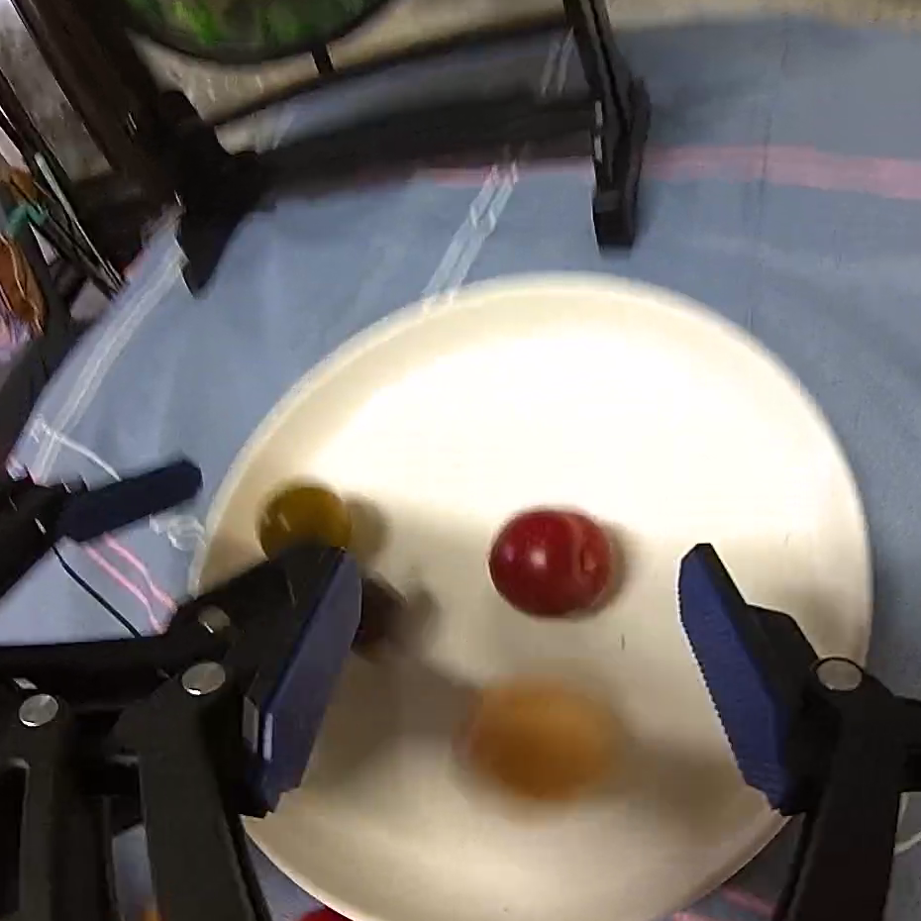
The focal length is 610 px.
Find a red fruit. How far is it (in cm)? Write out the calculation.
Pixel: (550, 561)
Opposite edges: (488, 562), (612, 562)
Size in the image = 612 - 488 = 124 px
Actual size ~ 3.9 cm
Distance from the camera = focal length * actual size / size in the image = 610 * 3.9 / 124 = 19.2 cm
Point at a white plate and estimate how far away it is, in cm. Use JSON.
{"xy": [616, 400], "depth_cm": 24.0}
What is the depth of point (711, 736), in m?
0.162
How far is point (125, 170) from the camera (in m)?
1.234
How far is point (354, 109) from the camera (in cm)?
51.3
